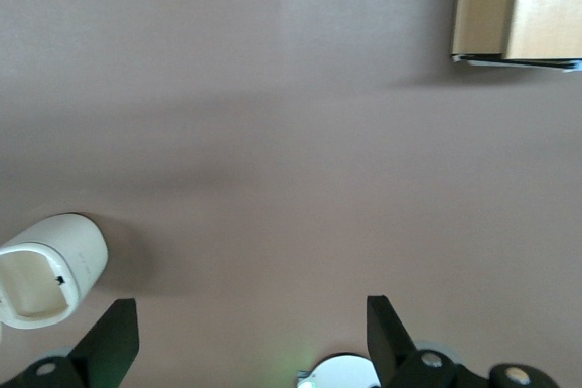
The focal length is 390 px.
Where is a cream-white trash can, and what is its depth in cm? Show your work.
Location: (35, 279)
Opposite edges: (5, 243), (54, 323)
Size in the image = sqrt((54 - 5)^2 + (323 - 243)^2) = 94 px
Actual size ≈ 13.7 cm
Distance from the camera = focal length * actual size / size in the image = 390 * 13.7 / 94 = 56.8 cm
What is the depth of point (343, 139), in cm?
61.9
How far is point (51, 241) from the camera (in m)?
0.547
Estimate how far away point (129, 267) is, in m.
0.683
